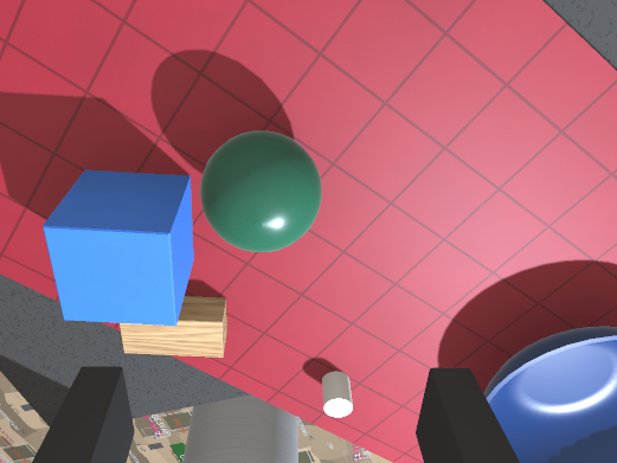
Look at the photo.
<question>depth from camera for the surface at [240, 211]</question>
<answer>roughly 0.190 metres</answer>
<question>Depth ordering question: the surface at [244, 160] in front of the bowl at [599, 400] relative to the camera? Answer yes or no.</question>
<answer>yes</answer>
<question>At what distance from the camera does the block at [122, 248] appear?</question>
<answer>roughly 0.197 metres</answer>
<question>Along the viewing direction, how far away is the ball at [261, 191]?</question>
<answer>roughly 0.187 metres</answer>
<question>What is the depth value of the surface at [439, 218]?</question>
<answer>roughly 0.254 metres</answer>
